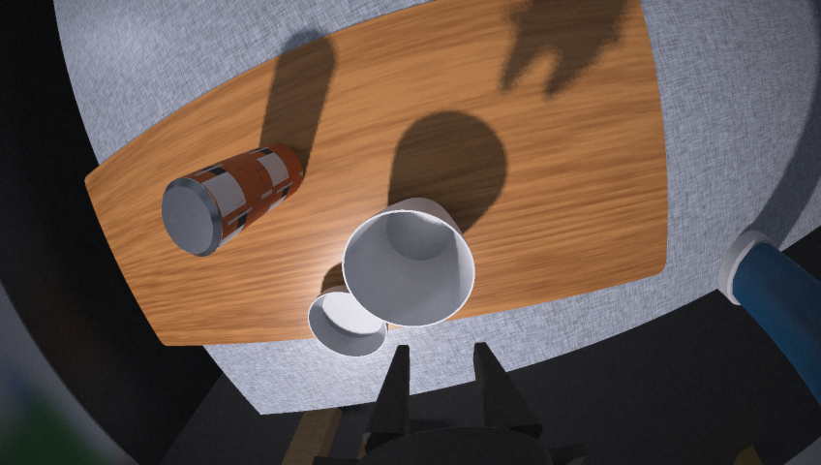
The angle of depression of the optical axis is 66 degrees.
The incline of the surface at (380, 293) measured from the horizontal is 79 degrees.
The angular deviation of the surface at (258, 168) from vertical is 0 degrees.
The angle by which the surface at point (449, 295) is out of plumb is 10 degrees.
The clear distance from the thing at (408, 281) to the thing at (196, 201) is 3 inches.
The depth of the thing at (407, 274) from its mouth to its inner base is 3 inches.
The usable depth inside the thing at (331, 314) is 1 inch.
